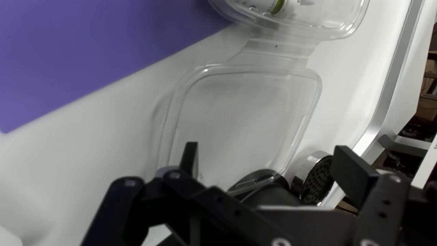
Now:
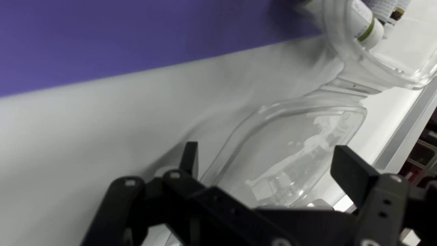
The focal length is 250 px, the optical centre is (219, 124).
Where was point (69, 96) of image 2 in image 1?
[76, 109]
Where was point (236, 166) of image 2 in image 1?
[221, 136]
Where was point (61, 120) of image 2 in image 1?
[76, 126]
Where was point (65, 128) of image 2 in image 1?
[80, 131]
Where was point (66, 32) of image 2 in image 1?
[62, 69]
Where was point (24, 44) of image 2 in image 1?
[40, 83]
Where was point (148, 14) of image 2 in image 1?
[110, 42]
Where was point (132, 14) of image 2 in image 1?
[100, 45]
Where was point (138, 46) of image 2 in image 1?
[110, 64]
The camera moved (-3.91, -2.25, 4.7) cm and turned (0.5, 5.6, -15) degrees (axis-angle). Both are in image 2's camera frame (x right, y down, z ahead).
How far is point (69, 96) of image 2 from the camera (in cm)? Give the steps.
In image 1: (76, 109)
Lens distortion: small
Without the rotation = (76, 109) rotated by (-0.5, -5.6, 15) degrees = (51, 68)
Shift in y = 68 - 96 = -28 px
Pixels from centre = 68 - 124 = -56 px
Depth = (focal length × move down - pixels from centre × move ahead) / shift = (250 × (-2.25) - (-56) × 4.7) / (-28) = (-562.5 - (-263.2)) / (-28) = -299.3 / (-28) = 10.7 cm
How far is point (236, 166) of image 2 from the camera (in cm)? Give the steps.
In image 1: (221, 136)
Lens distortion: small
Without the rotation = (221, 136) rotated by (-0.5, -5.6, 15) degrees = (193, 135)
Shift in x = 193 - 236 = -43 px
Pixels from centre = 193 - 219 = -26 px
Depth = (focal length × move right - pixels from centre × move ahead) / shift = (250 × (-3.91) - (-26) × 4.7) / (-43) = (-977.5 - (-122.2)) / (-43) = -855.3 / (-43) = 19.9 cm
